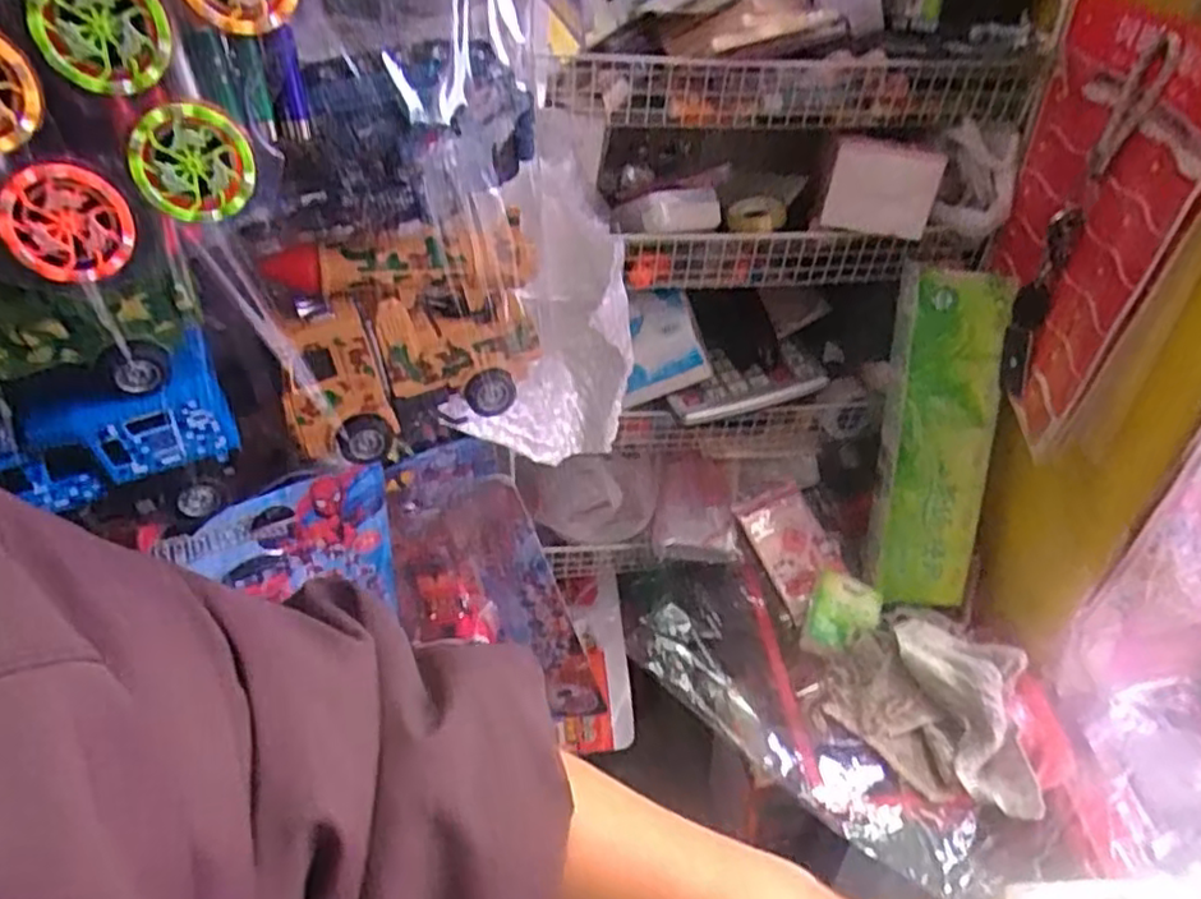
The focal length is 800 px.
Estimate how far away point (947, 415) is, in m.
0.628
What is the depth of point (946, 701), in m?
0.552
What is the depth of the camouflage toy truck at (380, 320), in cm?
44.2
